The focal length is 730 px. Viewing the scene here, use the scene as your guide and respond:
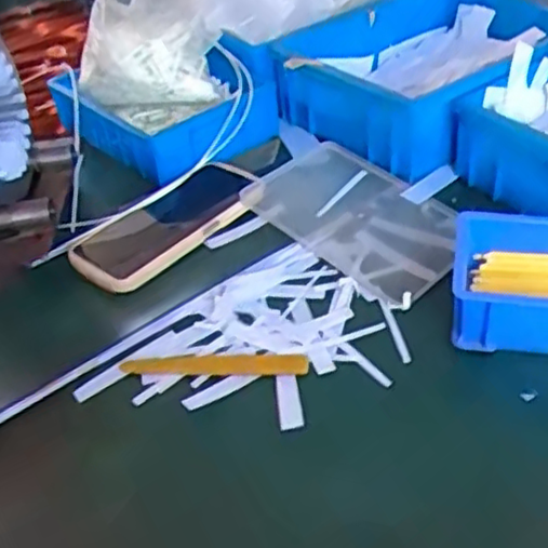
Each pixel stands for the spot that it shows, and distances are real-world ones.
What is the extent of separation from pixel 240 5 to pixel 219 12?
0.026 metres

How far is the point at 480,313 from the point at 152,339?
0.772 ft

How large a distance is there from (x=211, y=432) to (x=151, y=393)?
6.2 centimetres

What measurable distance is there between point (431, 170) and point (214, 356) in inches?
11.18

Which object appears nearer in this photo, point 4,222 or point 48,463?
point 48,463

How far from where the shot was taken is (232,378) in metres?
0.508

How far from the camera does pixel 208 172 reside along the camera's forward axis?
0.659 m

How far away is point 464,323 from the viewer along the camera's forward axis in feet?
1.616

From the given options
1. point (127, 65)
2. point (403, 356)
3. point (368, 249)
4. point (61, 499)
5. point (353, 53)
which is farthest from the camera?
point (353, 53)

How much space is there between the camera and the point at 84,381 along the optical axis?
51.9 centimetres

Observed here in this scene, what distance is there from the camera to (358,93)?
687 mm

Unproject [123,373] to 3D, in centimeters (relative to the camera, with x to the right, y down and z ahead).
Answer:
(-10.6, 7.0, 52.7)

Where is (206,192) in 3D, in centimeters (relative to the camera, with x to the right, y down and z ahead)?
(-6.0, -7.4, 65.9)

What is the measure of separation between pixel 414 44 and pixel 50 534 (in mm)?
633

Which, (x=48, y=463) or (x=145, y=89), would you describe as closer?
(x=48, y=463)

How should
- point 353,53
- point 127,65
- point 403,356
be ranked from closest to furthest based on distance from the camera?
point 403,356 → point 127,65 → point 353,53

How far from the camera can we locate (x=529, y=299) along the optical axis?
474 mm

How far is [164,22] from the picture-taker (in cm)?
73.2

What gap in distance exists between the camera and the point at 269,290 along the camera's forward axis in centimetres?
57.4

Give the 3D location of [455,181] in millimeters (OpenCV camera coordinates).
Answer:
(165, -84, 649)

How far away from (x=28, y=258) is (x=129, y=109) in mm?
211

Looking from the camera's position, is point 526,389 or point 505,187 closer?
point 526,389

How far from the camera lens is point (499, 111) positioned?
63.3cm
